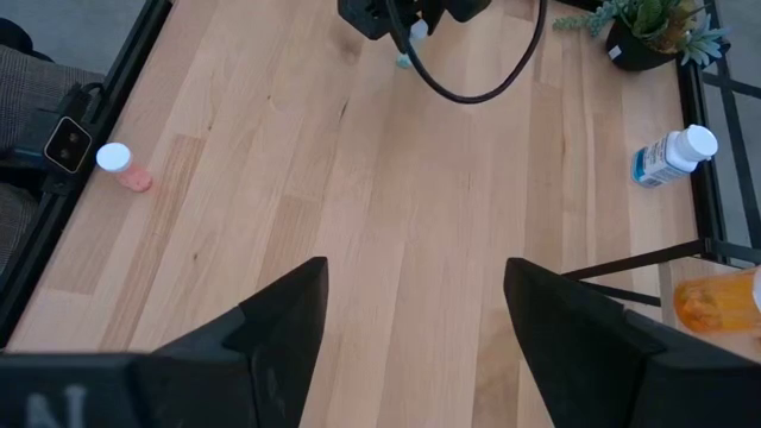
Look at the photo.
If I'm looking through this camera, how far away is the orange bottle at (717, 301)?
Roughly 267 mm.
If I'm looking through this camera, how far away is the white bottle at (664, 161)?
Roughly 462 mm.
will need to grip the white bottle at (664, 161), how wide is it
Approximately 51 mm.
